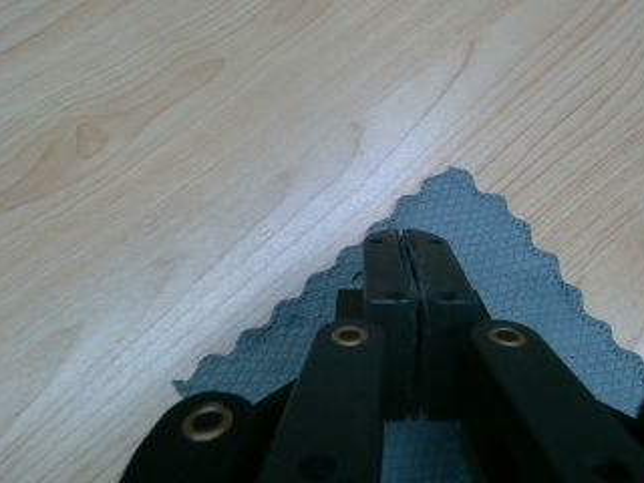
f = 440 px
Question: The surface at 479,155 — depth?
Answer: 16.0 cm.

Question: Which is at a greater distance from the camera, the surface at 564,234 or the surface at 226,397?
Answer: The surface at 564,234.

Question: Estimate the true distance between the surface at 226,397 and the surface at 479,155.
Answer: 13.2 cm.

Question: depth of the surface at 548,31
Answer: 18.1 cm.

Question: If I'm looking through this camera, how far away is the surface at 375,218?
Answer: 15.2 cm.

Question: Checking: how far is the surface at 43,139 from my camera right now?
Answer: 16.7 cm.

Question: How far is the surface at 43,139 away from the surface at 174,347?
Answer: 9.3 cm.

